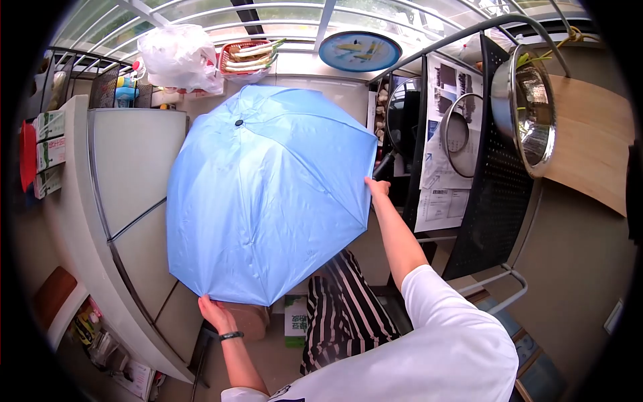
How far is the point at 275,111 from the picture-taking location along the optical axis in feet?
1.889

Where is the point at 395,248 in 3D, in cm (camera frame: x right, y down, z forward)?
(15.3, 12.5, 43.7)

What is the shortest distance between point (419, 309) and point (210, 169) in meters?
0.565

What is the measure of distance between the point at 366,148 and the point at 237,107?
46.3cm

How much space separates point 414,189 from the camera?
577 millimetres

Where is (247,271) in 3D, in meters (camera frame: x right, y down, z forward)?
(-0.202, 0.195, 0.463)

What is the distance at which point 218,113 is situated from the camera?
589 mm

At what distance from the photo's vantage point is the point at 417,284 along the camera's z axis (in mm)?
316

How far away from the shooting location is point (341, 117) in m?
0.704

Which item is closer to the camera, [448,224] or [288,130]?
[288,130]

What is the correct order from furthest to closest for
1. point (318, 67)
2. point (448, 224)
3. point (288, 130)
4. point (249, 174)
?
point (318, 67) > point (448, 224) > point (288, 130) > point (249, 174)

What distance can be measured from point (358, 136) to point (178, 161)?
618 mm

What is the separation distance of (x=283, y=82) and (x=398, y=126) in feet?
4.199

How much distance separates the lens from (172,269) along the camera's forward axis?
1.546ft

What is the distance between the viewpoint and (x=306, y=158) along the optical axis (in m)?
0.552

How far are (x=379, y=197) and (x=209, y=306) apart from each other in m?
0.529

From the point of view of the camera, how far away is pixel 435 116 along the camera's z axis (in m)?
0.520

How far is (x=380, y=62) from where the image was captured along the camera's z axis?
0.839 m

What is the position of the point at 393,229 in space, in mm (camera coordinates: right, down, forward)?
(156, 87, 472)

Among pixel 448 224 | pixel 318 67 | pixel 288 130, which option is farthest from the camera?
pixel 318 67

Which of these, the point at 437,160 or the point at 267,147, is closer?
the point at 267,147

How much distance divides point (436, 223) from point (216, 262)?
2.254 feet
